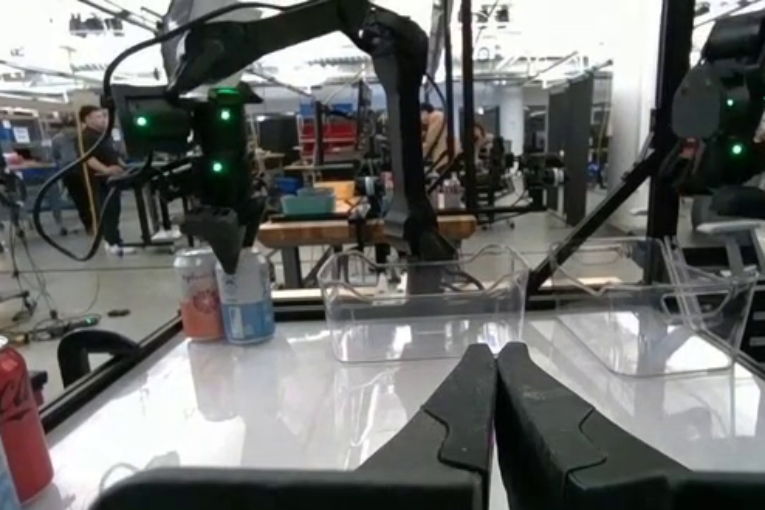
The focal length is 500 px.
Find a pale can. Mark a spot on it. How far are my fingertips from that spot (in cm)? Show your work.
Where the fingertips would meet: at (497, 371), depth: about 11.0 cm
Pale can: at (246, 286), depth: about 67.0 cm
Ahead = object depth - fingertip depth = 67.0 - 11.0 = 56.0 cm
Right of the fingertips: about -28.3 cm
Down from the fingertips: about -1.6 cm
Total distance = sqrt(ahead^2 + right^2 + down^2) = sqrt(56.0^2 + (-28.3)^2 + (-1.6)^2) = 62.8 cm
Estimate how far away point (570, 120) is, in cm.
422.6
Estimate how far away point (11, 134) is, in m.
4.331
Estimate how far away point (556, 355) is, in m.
0.610
